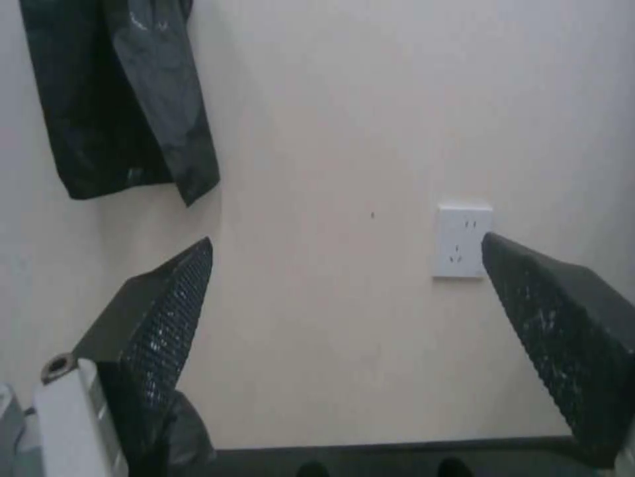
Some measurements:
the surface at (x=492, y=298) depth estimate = 434mm
